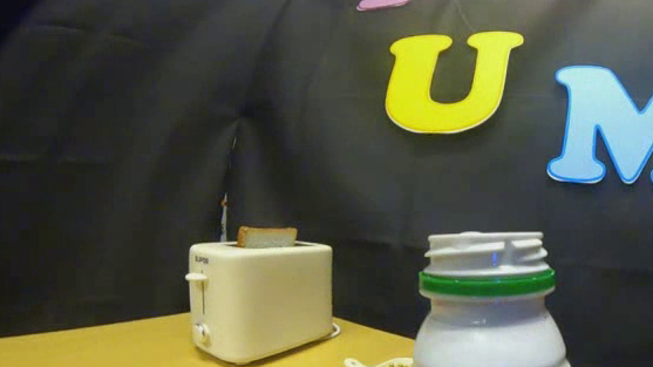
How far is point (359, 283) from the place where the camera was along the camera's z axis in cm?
74.8

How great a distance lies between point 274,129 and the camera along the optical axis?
1.000 m

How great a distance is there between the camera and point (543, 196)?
1.875ft

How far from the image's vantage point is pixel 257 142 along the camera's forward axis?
102.7cm

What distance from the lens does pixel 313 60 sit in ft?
3.262

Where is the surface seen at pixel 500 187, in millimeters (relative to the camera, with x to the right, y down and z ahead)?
(298, 1, 622)

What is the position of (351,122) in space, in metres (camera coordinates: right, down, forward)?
(0.046, -0.153, 0.854)

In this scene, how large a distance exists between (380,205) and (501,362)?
687 millimetres

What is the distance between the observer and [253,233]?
1.841 ft

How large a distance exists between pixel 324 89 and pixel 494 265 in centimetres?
89.9

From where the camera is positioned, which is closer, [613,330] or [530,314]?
[530,314]

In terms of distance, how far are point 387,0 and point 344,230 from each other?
685mm

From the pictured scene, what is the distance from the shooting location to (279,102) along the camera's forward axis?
1019 millimetres

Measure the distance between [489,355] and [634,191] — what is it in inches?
23.89

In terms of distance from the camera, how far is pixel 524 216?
22.95 inches

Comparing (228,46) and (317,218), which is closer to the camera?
(317,218)
